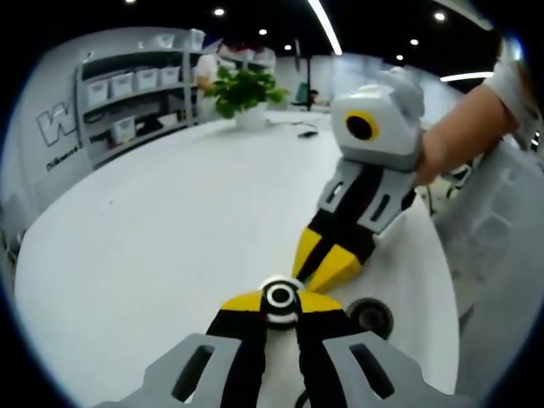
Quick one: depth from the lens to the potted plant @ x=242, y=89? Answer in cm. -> I'd say 60.0 cm.
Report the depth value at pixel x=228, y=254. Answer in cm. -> Somewhere near 17.7 cm.
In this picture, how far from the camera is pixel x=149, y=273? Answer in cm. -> Roughly 14.8 cm.
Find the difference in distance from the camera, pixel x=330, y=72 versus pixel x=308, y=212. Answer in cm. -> My estimate is 355.5 cm.
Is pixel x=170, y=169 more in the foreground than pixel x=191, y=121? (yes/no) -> yes
